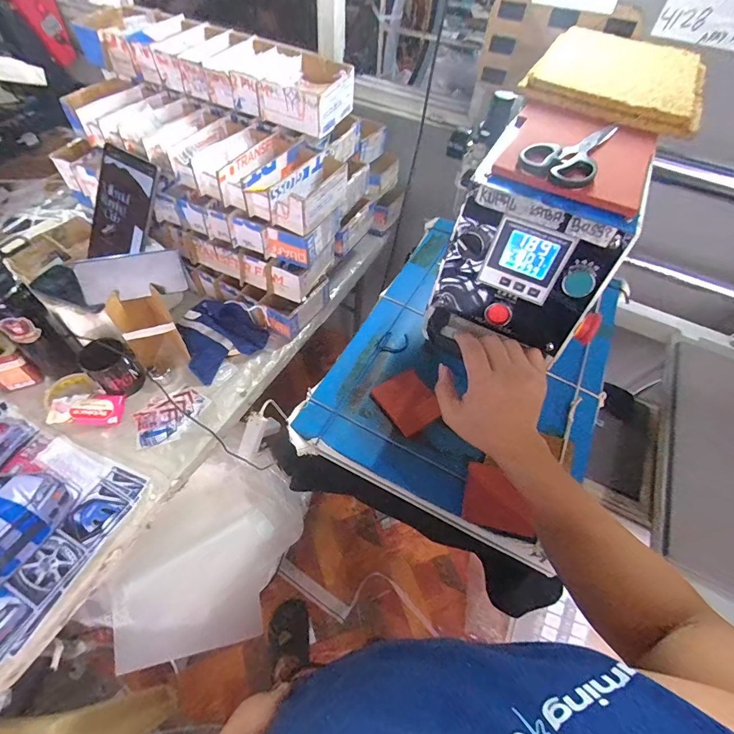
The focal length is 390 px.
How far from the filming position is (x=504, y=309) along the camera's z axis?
41.1 cm

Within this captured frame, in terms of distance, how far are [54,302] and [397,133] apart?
2.950ft

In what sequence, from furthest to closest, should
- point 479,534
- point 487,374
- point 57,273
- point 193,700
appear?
point 193,700, point 57,273, point 479,534, point 487,374

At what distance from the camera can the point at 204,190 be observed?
30.57 inches

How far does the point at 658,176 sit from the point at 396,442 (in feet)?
1.872

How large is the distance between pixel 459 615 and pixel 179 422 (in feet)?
3.566

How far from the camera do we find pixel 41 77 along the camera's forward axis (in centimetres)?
123.6

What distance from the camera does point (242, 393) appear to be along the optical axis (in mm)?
806

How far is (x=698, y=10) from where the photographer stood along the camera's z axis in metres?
0.678

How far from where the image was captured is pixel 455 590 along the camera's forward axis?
1296mm

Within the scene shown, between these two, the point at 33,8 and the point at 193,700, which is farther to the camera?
the point at 33,8

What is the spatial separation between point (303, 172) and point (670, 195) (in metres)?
0.632

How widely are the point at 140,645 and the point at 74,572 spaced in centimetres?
23.5

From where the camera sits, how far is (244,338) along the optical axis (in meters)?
0.852

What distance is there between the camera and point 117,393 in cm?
77.6

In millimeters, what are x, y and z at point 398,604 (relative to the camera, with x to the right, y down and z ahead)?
(103, 773, 1267)

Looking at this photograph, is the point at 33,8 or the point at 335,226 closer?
the point at 335,226

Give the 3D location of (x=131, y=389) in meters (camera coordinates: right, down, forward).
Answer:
(-0.474, 0.044, 0.783)

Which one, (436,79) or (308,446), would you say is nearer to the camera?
(308,446)

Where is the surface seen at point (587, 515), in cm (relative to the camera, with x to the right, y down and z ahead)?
(21.4, 14.4, 37.8)

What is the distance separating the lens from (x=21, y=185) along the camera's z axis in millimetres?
1257

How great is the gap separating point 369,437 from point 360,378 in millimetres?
101

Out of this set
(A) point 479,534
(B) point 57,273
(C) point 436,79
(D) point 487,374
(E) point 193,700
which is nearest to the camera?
(D) point 487,374
